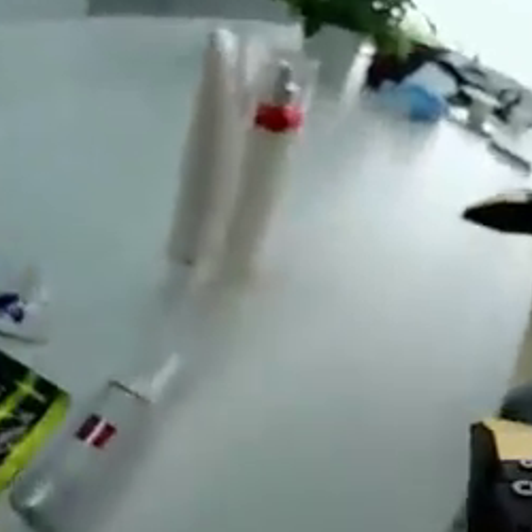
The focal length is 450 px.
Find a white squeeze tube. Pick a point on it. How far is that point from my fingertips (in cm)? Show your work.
Where the fingertips would meet: at (192, 412), depth: about 12.4 cm
White squeeze tube: at (213, 128), depth: about 24.2 cm
Forward = object depth - fingertip depth = 24.2 - 12.4 = 11.8 cm
Right of the fingertips: about 0.9 cm
Down from the fingertips: about -11.0 cm
Straight-line distance = sqrt(forward^2 + right^2 + down^2) = sqrt(11.8^2 + 0.9^2 + (-11.0)^2) = 16.2 cm
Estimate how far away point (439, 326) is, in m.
0.338
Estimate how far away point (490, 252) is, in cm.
46.1
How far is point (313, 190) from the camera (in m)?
0.487
